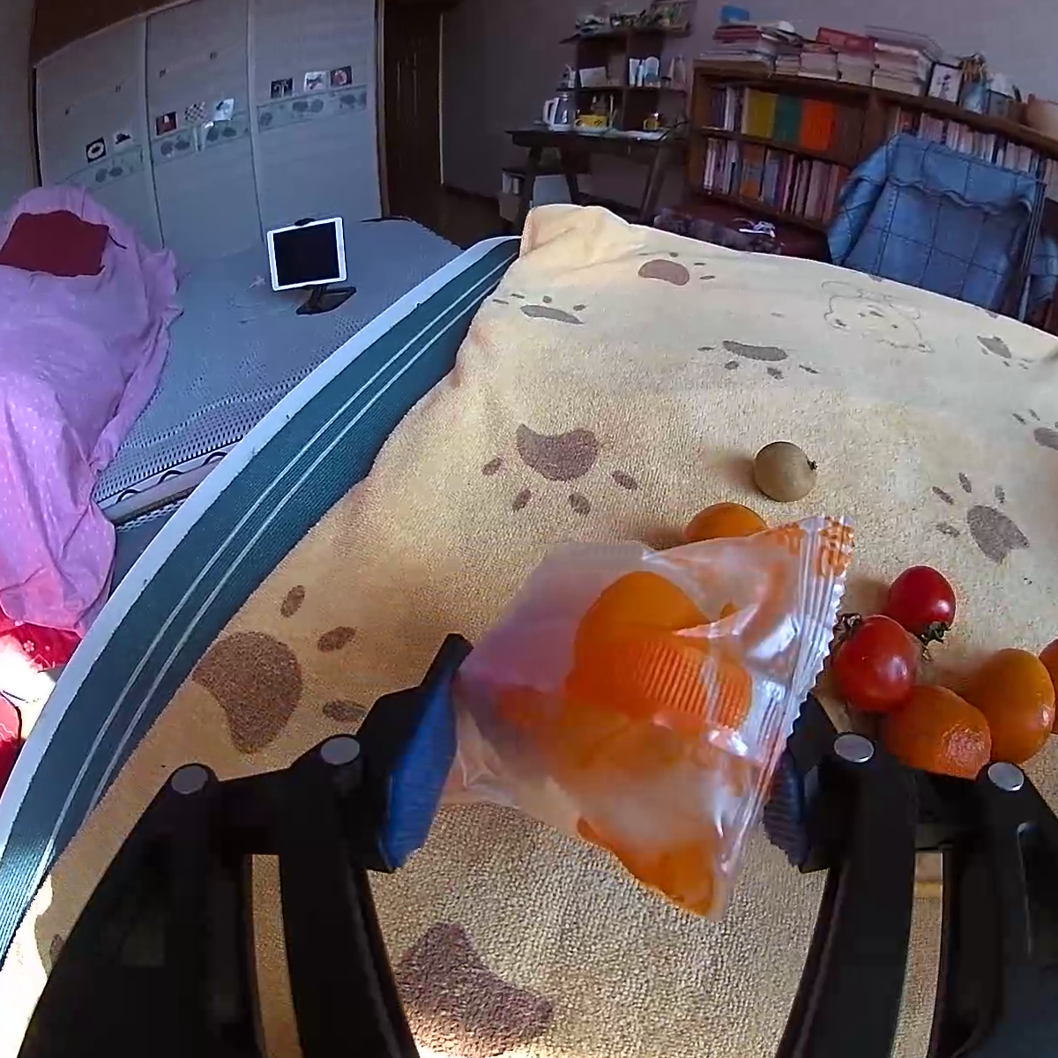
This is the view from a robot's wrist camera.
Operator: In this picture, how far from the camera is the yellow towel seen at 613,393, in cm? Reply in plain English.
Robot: The yellow towel seen at 613,393 appears at a camera distance of 28.3 cm.
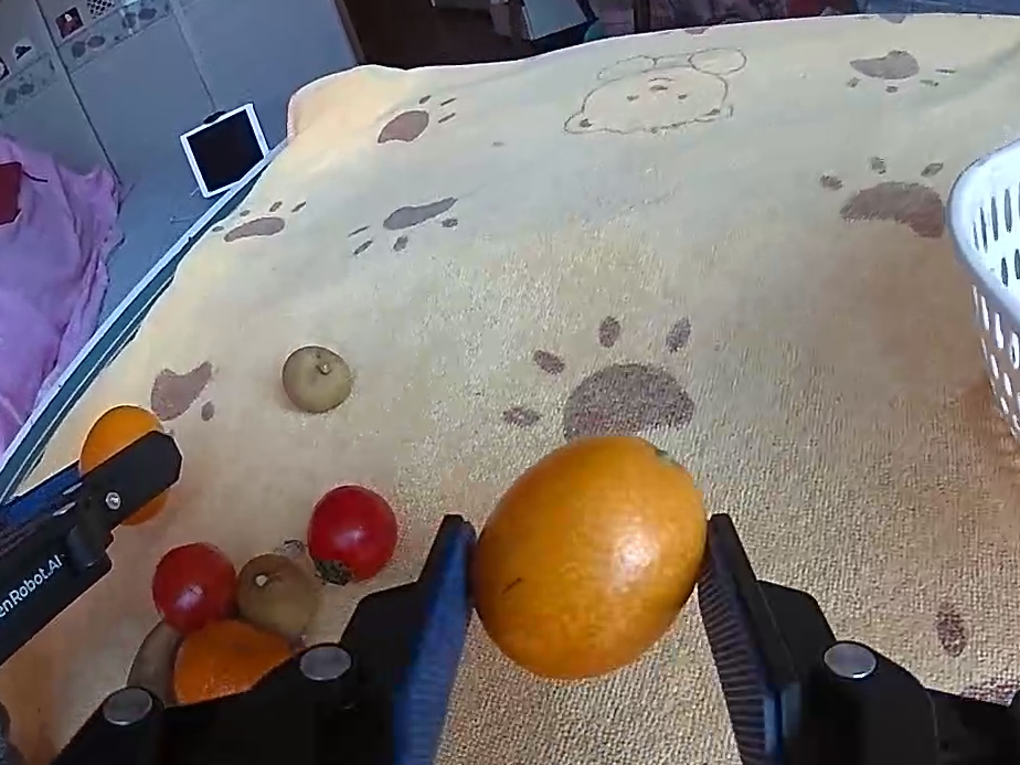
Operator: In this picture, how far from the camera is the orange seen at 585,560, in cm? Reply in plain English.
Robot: The orange seen at 585,560 appears at a camera distance of 10.4 cm.
